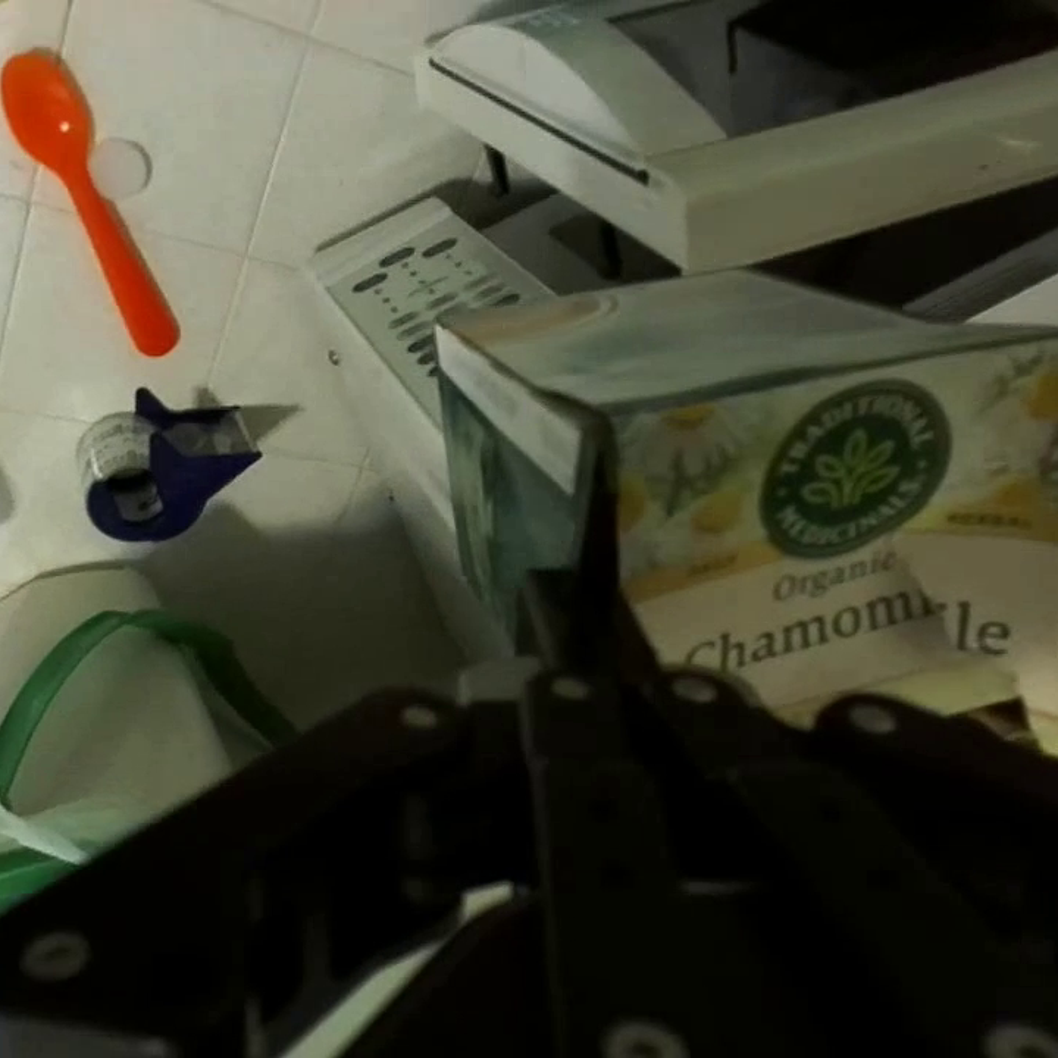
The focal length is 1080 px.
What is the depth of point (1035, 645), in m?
0.18
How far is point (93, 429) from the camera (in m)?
0.58
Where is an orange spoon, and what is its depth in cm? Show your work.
Location: (50, 122)
Opposite edges: (14, 58), (176, 341)
Size in pixels = √((176 − 14)² + (341 − 58)²) = 326 px
Real size ≈ 15.3 cm
Distance from the camera = focal length × real size / size in pixels = 1080 × 15.3 / 326 = 50.7 cm
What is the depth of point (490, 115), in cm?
45.4
